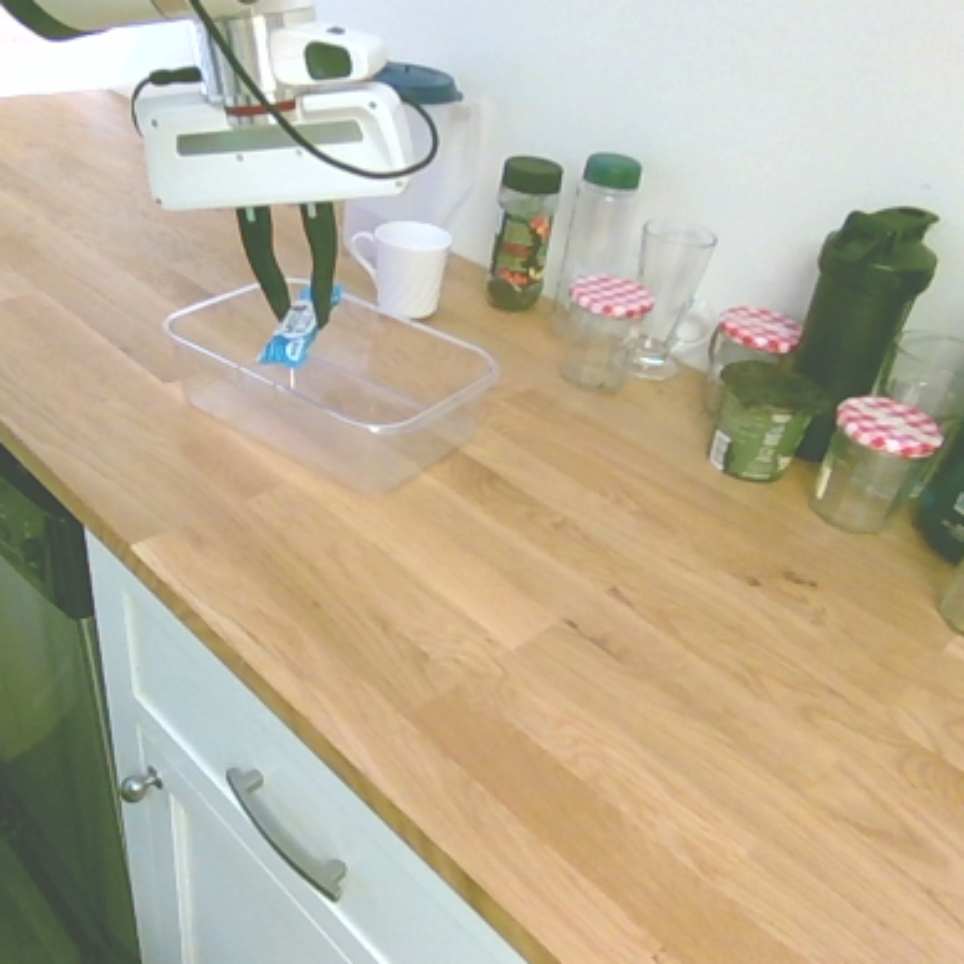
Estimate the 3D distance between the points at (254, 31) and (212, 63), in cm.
3.9
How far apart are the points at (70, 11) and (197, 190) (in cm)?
16.2
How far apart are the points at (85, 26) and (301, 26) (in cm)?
14.1
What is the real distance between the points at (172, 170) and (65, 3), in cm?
15.6
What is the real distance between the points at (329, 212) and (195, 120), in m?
0.114
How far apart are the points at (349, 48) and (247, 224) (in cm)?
15.3
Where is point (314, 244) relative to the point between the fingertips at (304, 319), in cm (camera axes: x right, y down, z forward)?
1.3, -4.6, -4.6
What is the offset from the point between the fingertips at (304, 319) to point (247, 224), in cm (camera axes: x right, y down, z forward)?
-3.9, -6.2, -4.4
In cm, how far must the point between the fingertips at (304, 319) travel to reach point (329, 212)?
9.3
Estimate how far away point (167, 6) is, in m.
0.571
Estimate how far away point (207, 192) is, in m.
0.725
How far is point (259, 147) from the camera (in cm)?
70.0
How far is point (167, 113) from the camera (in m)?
0.700
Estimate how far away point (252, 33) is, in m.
0.637
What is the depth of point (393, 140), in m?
0.675
